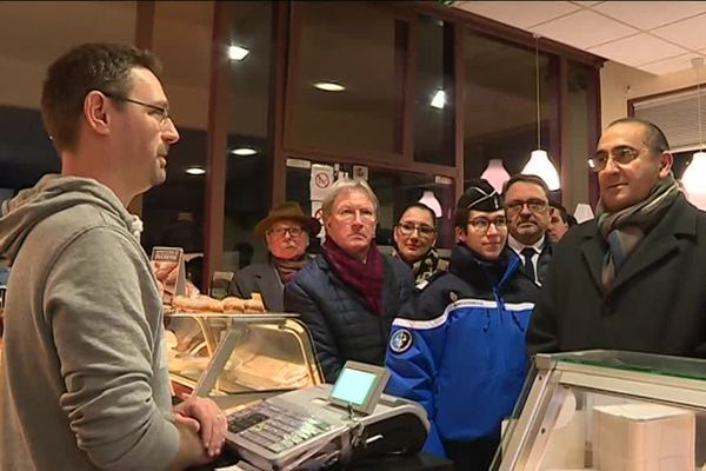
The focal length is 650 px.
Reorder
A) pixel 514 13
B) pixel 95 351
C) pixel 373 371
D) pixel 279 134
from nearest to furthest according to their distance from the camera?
pixel 95 351 → pixel 373 371 → pixel 514 13 → pixel 279 134

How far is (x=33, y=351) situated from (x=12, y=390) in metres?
0.08

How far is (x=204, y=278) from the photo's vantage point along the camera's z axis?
10.4ft

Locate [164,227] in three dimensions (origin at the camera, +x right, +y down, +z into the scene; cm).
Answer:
(-86, -3, 296)

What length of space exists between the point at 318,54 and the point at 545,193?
1.61 m

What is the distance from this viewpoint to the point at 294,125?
127 inches

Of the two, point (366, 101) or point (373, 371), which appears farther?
point (366, 101)

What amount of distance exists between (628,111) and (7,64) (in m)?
1.93

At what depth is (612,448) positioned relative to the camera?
3.36ft

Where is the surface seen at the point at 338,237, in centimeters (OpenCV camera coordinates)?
(-5, 1, 200)

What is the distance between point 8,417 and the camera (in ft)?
3.29

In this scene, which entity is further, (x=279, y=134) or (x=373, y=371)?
(x=279, y=134)

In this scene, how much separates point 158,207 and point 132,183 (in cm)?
198

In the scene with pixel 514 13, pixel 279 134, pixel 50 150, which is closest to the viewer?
pixel 514 13

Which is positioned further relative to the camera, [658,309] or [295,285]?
[295,285]

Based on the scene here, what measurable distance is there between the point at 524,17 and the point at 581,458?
1.24 m

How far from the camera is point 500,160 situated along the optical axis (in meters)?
2.41

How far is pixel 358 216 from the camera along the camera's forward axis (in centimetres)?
201

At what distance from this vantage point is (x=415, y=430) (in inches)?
47.2

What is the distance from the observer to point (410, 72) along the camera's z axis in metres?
3.00

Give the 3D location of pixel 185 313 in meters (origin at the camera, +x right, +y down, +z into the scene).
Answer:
(-0.50, 0.23, 1.94)

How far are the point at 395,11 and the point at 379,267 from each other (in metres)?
1.16

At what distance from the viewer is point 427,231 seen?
272cm
